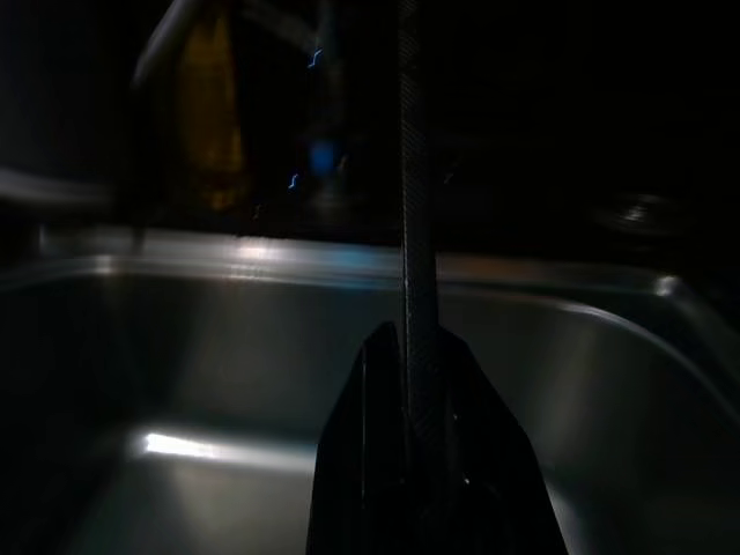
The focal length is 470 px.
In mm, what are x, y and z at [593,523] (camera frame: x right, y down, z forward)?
(161, 183, 335)

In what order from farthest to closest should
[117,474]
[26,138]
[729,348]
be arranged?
[117,474]
[26,138]
[729,348]

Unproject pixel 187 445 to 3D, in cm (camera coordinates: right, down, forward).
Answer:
(-16.8, 16.1, 42.7)

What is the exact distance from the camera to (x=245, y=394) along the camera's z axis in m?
0.406

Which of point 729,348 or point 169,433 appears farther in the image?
point 169,433

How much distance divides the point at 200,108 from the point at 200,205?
0.269 ft

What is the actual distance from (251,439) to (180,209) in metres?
0.215

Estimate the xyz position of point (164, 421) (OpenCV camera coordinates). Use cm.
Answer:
(-19.1, 14.0, 43.0)

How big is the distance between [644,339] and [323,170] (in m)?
0.239

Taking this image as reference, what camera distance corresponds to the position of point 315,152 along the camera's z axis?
32.7cm

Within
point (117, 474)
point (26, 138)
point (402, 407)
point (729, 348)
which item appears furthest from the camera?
point (117, 474)

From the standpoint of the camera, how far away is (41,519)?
0.374m

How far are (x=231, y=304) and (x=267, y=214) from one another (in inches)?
3.19

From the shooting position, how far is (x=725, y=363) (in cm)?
25.7

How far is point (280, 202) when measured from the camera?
15.88 inches

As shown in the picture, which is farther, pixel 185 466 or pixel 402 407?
pixel 185 466

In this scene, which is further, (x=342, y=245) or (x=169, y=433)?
(x=169, y=433)

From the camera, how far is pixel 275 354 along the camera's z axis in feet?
1.267

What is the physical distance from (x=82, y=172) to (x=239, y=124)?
0.129 m

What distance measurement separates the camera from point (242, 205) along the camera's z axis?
40.8cm

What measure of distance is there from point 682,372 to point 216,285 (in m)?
0.326

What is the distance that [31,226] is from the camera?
0.396m

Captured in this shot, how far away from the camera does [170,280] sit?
0.380 m
